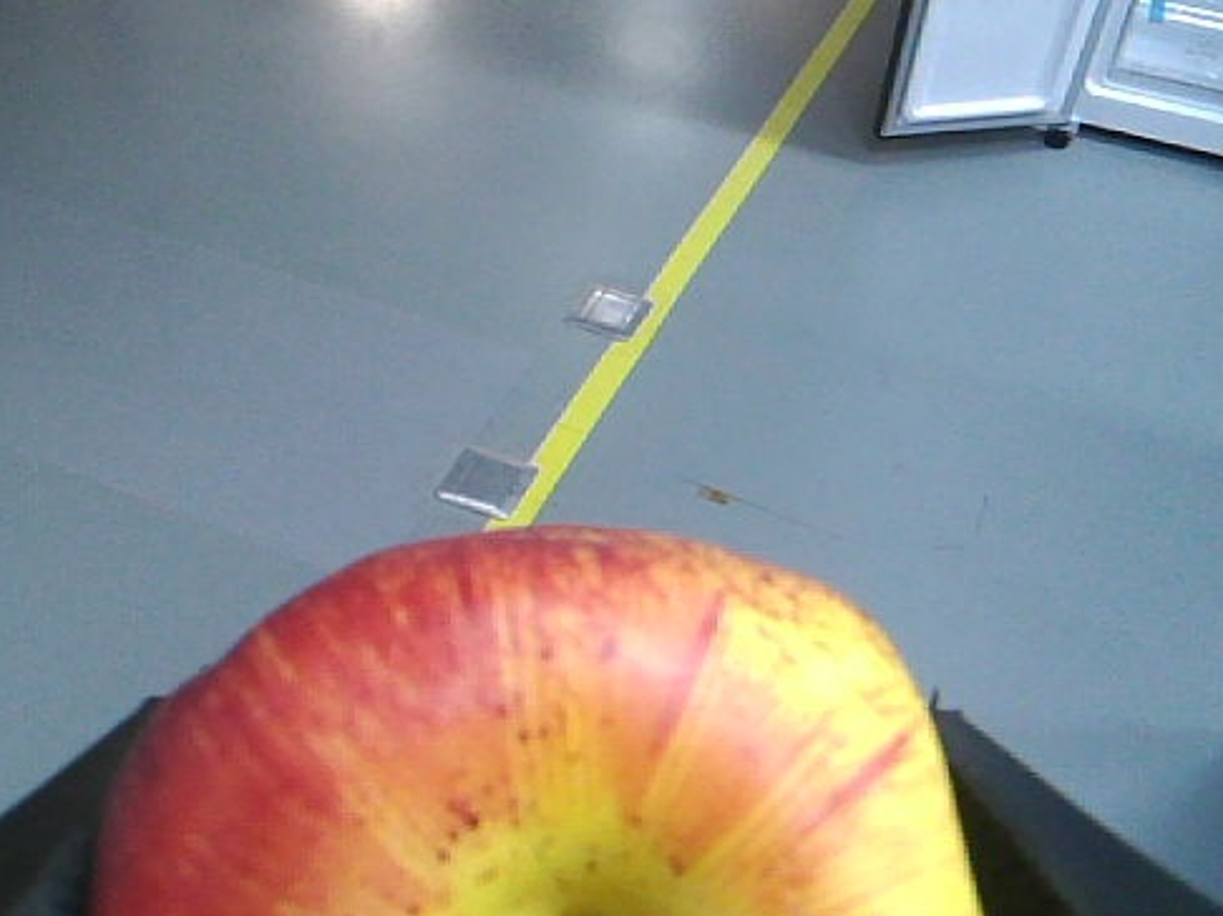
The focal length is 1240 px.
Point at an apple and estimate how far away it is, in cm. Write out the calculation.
Pixel: (552, 826)
Edges: (104, 827), (957, 827)
Size in the image = 957 - 104 = 853 px
True size ≈ 6.3 cm
Distance from the camera = focal length × true size / size in the image = 1240 × 6.3 / 853 = 9.2 cm
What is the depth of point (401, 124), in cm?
248.9
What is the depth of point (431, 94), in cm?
257.8
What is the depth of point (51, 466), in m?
1.81
